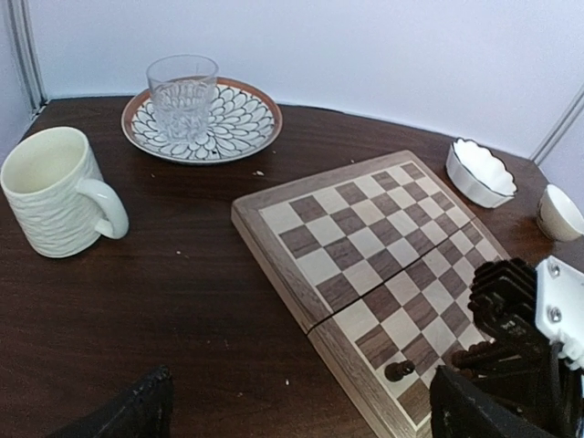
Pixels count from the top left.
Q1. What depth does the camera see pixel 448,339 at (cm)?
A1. 25.3 cm.

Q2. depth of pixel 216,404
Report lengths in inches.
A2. 7.9 in.

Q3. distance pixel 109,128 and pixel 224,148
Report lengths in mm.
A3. 175 mm.

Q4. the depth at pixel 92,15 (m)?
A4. 0.313 m.

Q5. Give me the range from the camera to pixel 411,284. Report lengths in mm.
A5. 282 mm.

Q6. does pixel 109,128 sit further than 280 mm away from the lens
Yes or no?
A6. Yes.

